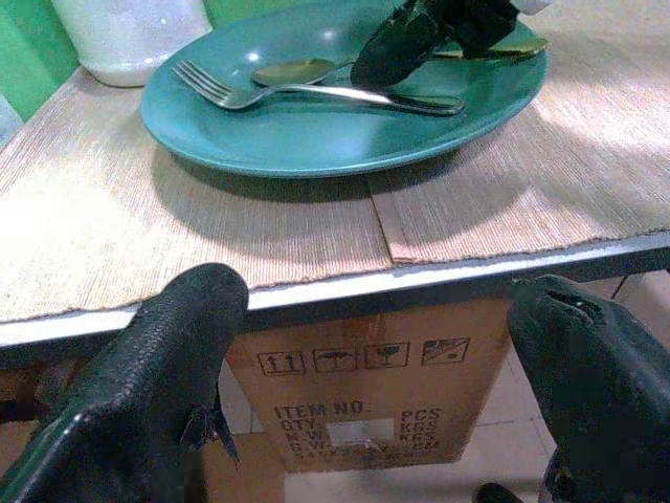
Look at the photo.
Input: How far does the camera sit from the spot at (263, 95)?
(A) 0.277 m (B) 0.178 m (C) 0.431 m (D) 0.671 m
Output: A
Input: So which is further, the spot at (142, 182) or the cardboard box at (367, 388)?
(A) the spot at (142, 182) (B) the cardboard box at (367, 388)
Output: B
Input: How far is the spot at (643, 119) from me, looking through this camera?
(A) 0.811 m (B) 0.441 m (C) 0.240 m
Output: C
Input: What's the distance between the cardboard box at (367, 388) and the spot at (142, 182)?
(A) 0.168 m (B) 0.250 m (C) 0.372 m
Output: C
